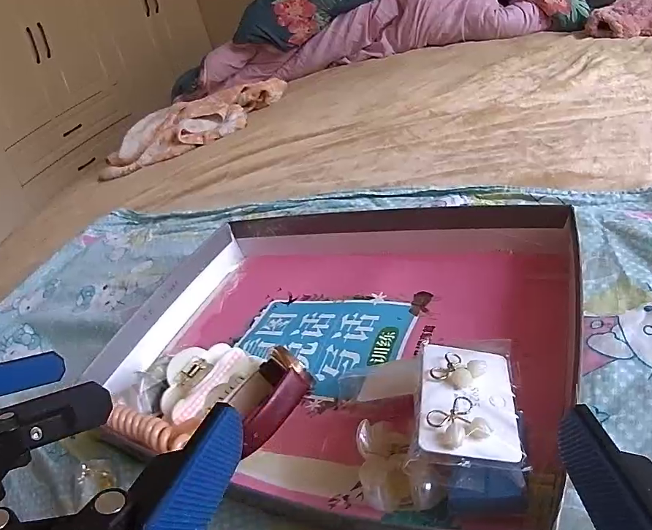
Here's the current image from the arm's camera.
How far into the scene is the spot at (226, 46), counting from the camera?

138.0 centimeters.

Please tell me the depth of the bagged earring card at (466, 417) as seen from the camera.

16.3 centimeters.

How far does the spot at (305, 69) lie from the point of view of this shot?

142.5 centimeters.

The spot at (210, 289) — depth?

39.6 centimeters.

